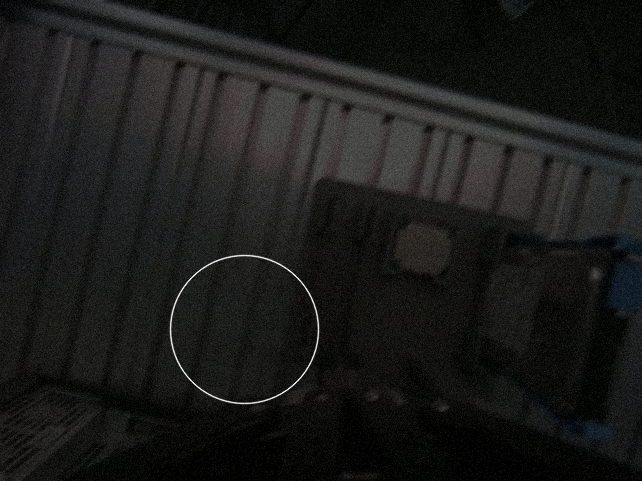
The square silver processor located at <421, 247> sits 13.9 inches from the camera.
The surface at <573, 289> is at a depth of 9.5 inches.
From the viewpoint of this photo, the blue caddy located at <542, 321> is 10.4 inches away.
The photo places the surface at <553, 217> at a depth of 14.9 inches.
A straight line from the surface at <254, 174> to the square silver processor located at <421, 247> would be 6.6 inches long.
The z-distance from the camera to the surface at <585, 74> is 48.3 inches.
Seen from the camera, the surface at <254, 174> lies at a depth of 14.6 inches.
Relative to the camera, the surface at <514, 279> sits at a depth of 12.1 inches.
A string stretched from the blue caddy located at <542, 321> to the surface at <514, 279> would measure 2.0 inches.
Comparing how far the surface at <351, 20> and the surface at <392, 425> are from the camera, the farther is the surface at <351, 20>.
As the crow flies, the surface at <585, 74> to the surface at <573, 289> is 52.1 inches.
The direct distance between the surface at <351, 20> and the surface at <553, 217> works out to 41.5 inches.
